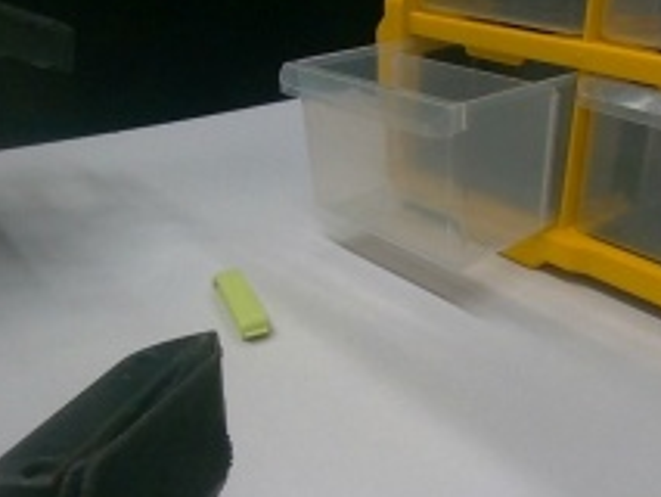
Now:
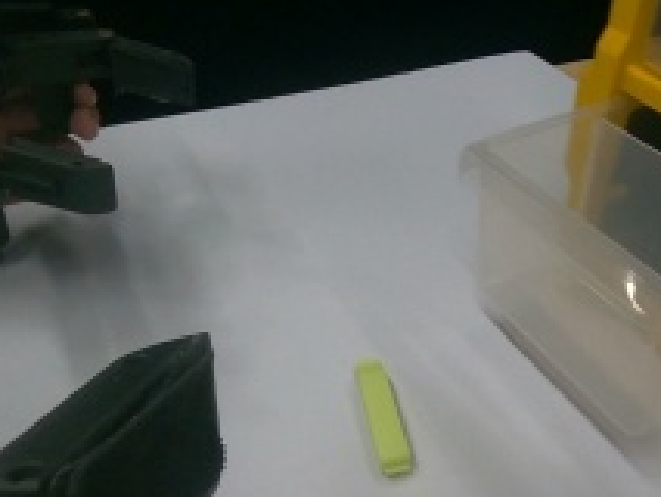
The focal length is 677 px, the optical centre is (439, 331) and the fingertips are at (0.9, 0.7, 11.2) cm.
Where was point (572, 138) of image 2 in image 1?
[380, 67]
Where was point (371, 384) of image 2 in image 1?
[229, 282]
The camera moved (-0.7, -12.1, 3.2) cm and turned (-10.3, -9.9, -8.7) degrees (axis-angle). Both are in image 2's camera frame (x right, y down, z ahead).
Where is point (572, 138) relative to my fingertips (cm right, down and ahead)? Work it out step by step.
In image 1: (380, 67)
Lens distortion: small
Corrected for the turn = (380, 67) rotated by (10.3, 9.9, 8.7) degrees = (552, -85)
Parallax in y = -85 - 138 = -223 px
Pixels from centre = -85 - 331 = -416 px
Depth = (focal length * move down - pixels from centre * move ahead) / parallax = (677 * (-12.1) - (-416) * 3.2) / (-223) = (-8191.7 - (-1331.2)) / (-223) = -6860.5 / (-223) = 30.8 cm
Right of the camera = (x - centre x) * depth / focal length = (572 - 439) * 30.8 / 677 = 6.1 cm
Down from the camera = (y - centre y) * depth / focal length = (138 - 331) * 30.8 / 677 = -8.8 cm
From the fingertips = (right, down, depth) - fingertips = (6.1, -8.8, 30.8) - (0.9, 0.7, 11.2) = (5.2, -9.5, 19.6) cm
Between the fingers? no
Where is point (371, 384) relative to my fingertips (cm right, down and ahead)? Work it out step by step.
In image 1: (229, 282)
Lens distortion: small
Corrected for the turn = (229, 282) rotated by (10.3, 9.9, 8.7) degrees = (366, 138)
Parallax in y = 138 - 384 = -246 px
Pixels from centre = 138 - 331 = -193 px
Depth = (focal length * move down - pixels from centre * move ahead) / parallax = (677 * (-12.1) - (-193) * 3.2) / (-246) = (-8191.7 - (-617.6)) / (-246) = -7574.1 / (-246) = 30.8 cm
Right of the camera = (x - centre x) * depth / focal length = (371 - 439) * 30.8 / 677 = -3.1 cm
Down from the camera = (y - centre y) * depth / focal length = (384 - 331) * 30.8 / 677 = 2.4 cm
From the fingertips = (right, down, depth) - fingertips = (-3.1, 2.4, 30.8) - (0.9, 0.7, 11.2) = (-4.0, 1.7, 19.6) cm
Between the fingers? no
